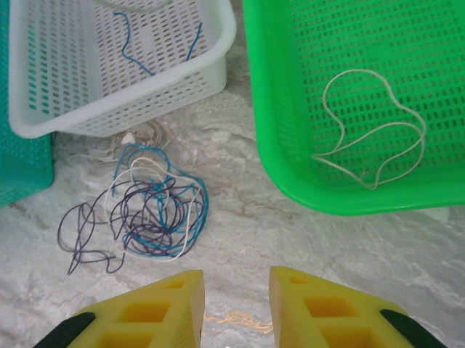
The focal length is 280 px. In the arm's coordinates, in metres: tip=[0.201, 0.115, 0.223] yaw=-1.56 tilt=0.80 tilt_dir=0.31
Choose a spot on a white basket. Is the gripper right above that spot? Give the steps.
White basket: at (75, 85)
Going straight down, the gripper lands at: (296, 271)
Offset right in the picture ~ -0.278 m
Offset up in the picture ~ 0.249 m
Picture right, in the arm's axes = (cos(yaw), sin(yaw)) = (cos(-1.56), sin(-1.56)) = (0.011, -1.000)
Picture up, in the arm's axes = (-sin(yaw), cos(yaw)) = (1.000, 0.011)
Move = offset right * picture right + offset up * picture up = -0.278 * (0.011, -1.000) + 0.249 * (1.000, 0.011) = (0.246, 0.281) m
Goal = tip + move = (0.201, 0.115) + (0.246, 0.281) = (0.447, 0.396) m
Length of the move = sqrt(0.246**2 + 0.281**2) = 0.373 m
Lined up (within 0.02 m)? 0.373 >= 0.02, so no
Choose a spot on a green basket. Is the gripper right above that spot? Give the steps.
Green basket: at (302, 41)
Going straight down, the gripper lands at: (296, 271)
Offset right in the picture ~ 0.030 m
Offset up in the picture ~ 0.269 m
Picture right, in the arm's axes = (cos(yaw), sin(yaw)) = (cos(-1.56), sin(-1.56)) = (0.011, -1.000)
Picture up, in the arm's axes = (-sin(yaw), cos(yaw)) = (1.000, 0.011)
Move = offset right * picture right + offset up * picture up = 0.030 * (0.011, -1.000) + 0.269 * (1.000, 0.011) = (0.269, -0.027) m
Goal = tip + move = (0.201, 0.115) + (0.269, -0.027) = (0.470, 0.088) m
Length of the move = sqrt(0.269**2 + (-0.027)**2) = 0.270 m
Lined up (within 0.02 m)? 0.270 >= 0.02, so no
